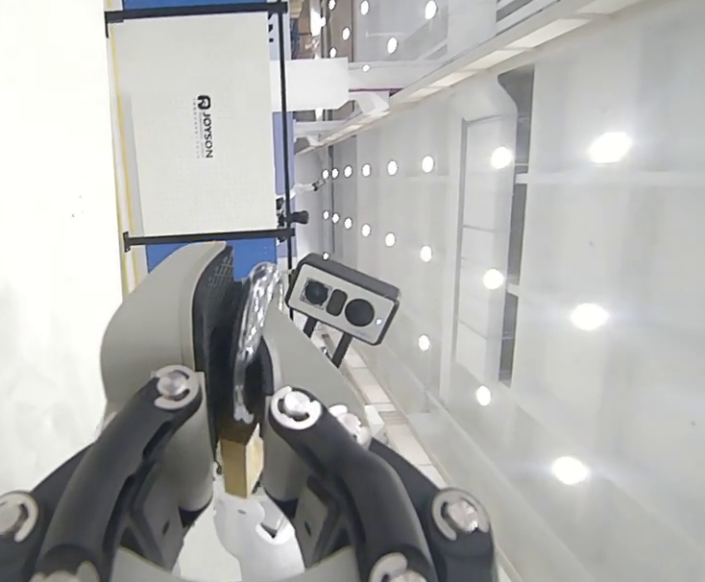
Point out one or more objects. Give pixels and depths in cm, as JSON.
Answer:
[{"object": "brass padlock", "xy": [239, 461], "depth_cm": 12.0}]

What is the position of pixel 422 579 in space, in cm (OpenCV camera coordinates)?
(1.0, 4.0, 6.5)

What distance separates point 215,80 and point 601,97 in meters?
3.627

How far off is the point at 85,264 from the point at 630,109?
16.346ft

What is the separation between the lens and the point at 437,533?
77 mm

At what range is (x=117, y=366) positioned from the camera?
3.84 inches

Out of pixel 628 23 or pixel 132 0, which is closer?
pixel 132 0

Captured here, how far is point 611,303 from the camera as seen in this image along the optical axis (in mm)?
4705

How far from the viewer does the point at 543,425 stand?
17.750ft

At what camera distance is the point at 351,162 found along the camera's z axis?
7.812m

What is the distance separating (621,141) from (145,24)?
406.1 cm

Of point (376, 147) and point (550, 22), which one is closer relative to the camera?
point (550, 22)

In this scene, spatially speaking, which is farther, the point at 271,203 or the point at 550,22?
the point at 550,22

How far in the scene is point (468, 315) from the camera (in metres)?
6.449

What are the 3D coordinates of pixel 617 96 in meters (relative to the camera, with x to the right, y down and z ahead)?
(2.305, -1.710, 4.492)

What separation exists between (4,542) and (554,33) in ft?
18.082

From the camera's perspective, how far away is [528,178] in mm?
5407

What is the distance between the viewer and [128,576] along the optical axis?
58 millimetres
